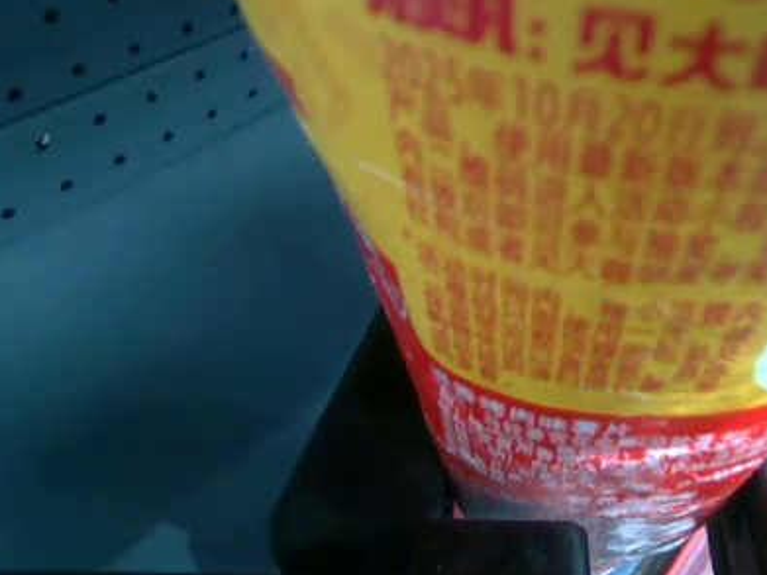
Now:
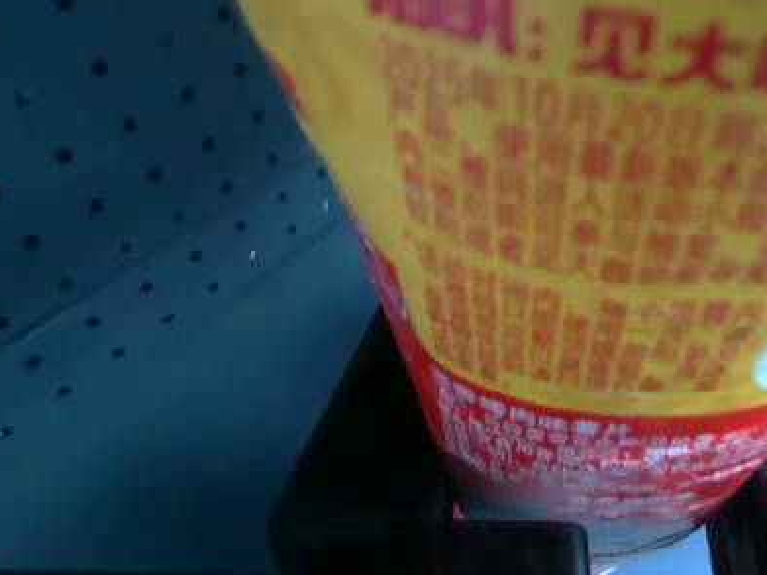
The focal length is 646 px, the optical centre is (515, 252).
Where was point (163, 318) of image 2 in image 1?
[115, 160]
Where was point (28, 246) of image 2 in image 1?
out of view
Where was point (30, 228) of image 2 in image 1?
out of view
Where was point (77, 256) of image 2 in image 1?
[28, 66]
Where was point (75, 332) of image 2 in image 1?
[23, 151]
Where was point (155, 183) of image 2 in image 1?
[113, 6]
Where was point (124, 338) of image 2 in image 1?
[74, 170]
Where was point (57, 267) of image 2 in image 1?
[7, 74]
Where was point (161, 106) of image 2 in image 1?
out of view
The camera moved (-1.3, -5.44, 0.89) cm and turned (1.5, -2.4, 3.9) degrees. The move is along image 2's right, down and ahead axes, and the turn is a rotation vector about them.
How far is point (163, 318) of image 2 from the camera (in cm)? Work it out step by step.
Same point in image 1: (115, 160)
Lens distortion: small
With the camera's turn undone = (115, 160) rotated by (-1.5, 2.4, -3.9) degrees = (148, 205)
Shift in y = 205 - 318 = -113 px
Pixels from centre = 205 - 252 = -47 px
Depth = (focal length * move down - pixels from centre * move ahead) / shift = (646 * (-5.44) - (-47) * 0.89) / (-113) = (-3514.24 - (-41.83)) / (-113) = -3472.41 / (-113) = 30.7 cm
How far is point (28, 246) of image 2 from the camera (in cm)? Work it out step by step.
Same point in image 1: out of view, so can't triangulate
Depth by eye: about 23.5 cm
